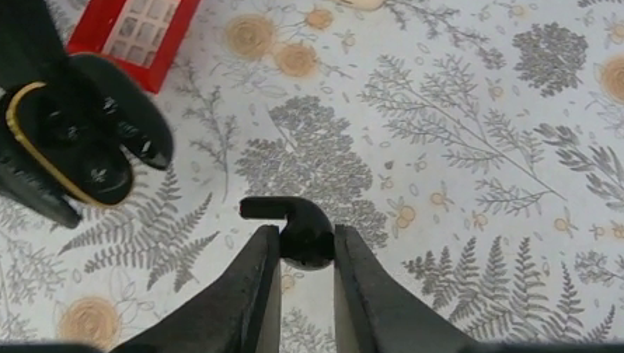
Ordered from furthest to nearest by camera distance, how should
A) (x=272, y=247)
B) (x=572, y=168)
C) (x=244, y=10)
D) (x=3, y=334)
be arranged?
(x=244, y=10), (x=572, y=168), (x=3, y=334), (x=272, y=247)

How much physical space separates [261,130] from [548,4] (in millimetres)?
248

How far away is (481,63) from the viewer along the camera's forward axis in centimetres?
45.9

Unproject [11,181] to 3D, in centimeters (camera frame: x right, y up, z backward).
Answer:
(-10.4, -0.2, -20.9)

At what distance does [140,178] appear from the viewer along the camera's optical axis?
431 millimetres

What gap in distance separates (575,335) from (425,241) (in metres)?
0.116

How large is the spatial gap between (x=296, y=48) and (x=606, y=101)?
23.6 cm

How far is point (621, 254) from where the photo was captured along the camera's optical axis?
1.383ft

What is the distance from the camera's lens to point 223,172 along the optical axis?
17.06 inches

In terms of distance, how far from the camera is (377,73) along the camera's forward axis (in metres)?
0.456

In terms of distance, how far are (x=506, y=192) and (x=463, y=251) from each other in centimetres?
5.4

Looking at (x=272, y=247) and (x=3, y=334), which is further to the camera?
(x=3, y=334)

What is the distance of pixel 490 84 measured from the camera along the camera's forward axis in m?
0.455

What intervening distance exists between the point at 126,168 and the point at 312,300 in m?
0.222

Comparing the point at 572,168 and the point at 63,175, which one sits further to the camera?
the point at 572,168

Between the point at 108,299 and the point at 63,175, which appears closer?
the point at 63,175

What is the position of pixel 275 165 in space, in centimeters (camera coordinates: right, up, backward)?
(-2.6, 0.8, -43.5)

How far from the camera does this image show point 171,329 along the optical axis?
8.4 cm

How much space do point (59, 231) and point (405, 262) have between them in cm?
24.1

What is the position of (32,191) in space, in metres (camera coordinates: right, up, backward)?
(-0.099, -0.005, -0.213)

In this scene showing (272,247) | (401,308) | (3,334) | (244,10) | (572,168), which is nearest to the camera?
(401,308)

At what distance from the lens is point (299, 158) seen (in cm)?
43.7

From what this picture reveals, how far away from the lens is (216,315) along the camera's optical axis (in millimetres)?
89
